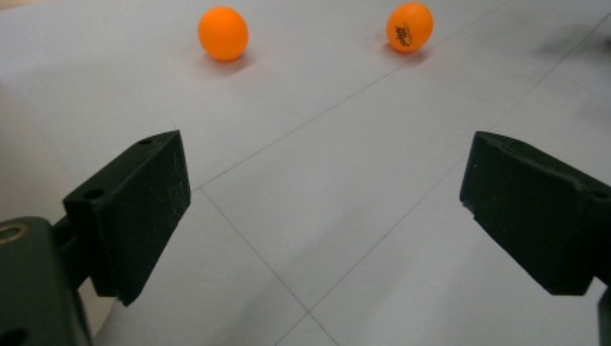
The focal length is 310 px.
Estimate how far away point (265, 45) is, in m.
0.28
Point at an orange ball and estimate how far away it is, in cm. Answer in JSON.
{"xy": [409, 25], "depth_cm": 26.1}
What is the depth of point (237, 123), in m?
0.21
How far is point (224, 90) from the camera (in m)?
0.24
